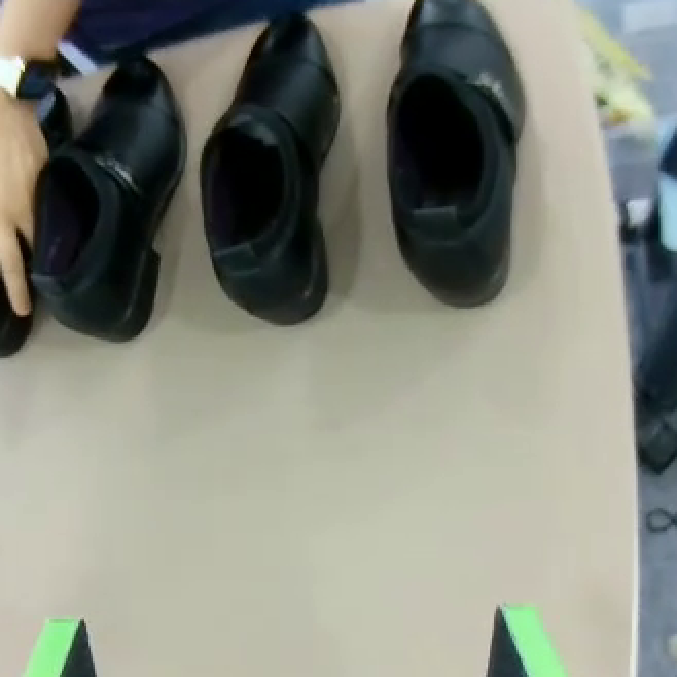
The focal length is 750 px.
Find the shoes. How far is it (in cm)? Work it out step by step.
Position in the image: (270, 182)
Endpoints: (200, 164), (319, 171)
Span in pixels = sqrt((319 - 200)^2 + (171 - 164)^2) = 119 px
True span: about 8.1 cm
Depth = focal length * true span / span in pixels = 750 * 8.1 / 119 = 51.1 cm
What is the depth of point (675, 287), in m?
0.927
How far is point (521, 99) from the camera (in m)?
0.487
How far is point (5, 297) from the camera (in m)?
0.588
